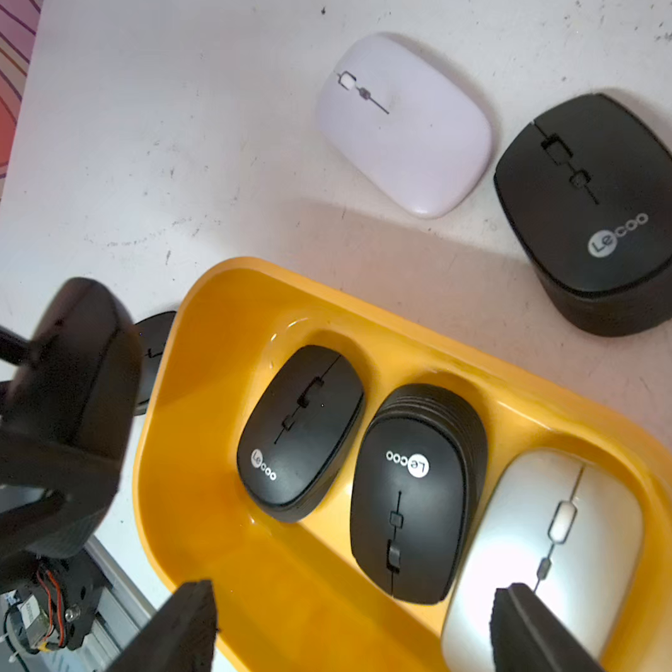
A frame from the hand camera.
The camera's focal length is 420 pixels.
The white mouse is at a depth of 9 inches.
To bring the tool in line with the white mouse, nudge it right.
